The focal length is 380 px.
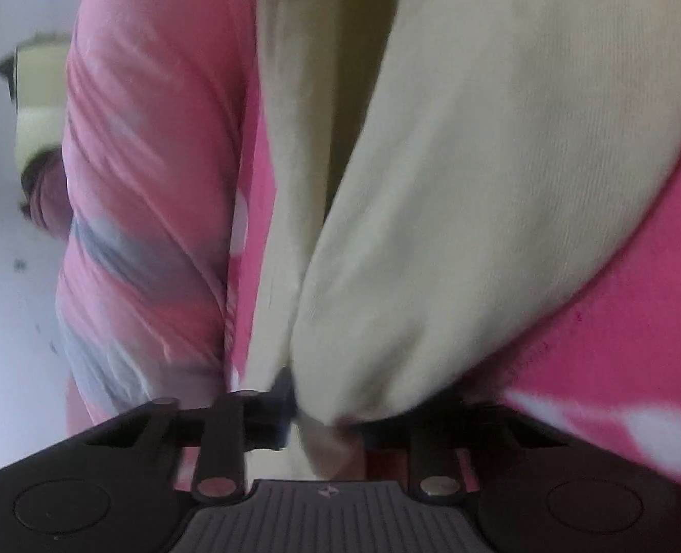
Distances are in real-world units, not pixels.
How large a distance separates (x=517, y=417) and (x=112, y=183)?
1.536 feet

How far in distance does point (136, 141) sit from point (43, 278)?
1629mm

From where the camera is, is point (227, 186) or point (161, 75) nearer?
point (161, 75)

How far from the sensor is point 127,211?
0.411m

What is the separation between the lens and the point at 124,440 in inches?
2.65

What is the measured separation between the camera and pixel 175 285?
19.37 inches

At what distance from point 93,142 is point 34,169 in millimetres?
706

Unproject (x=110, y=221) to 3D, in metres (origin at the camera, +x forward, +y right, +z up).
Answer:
(0.410, -0.284, 0.071)

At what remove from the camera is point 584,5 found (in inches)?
1.95

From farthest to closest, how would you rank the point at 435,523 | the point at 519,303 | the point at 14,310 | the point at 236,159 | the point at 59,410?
1. the point at 14,310
2. the point at 59,410
3. the point at 236,159
4. the point at 519,303
5. the point at 435,523

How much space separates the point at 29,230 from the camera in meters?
1.617

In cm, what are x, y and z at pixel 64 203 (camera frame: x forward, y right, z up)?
(74.9, -67.4, 18.6)

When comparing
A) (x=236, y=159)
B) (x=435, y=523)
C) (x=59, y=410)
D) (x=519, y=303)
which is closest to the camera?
(x=435, y=523)

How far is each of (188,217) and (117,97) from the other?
17.8cm

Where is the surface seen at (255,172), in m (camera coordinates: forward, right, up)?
(0.380, -0.087, 0.109)

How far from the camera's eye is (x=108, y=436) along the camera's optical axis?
65 millimetres

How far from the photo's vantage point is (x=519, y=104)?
6.9 centimetres

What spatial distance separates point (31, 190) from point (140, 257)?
70.8 cm

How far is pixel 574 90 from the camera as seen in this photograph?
0.058 meters

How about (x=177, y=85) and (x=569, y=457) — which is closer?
(x=569, y=457)

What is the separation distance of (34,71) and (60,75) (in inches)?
6.57

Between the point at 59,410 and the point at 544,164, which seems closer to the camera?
the point at 544,164

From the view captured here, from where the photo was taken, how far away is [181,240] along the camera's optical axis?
0.463 m
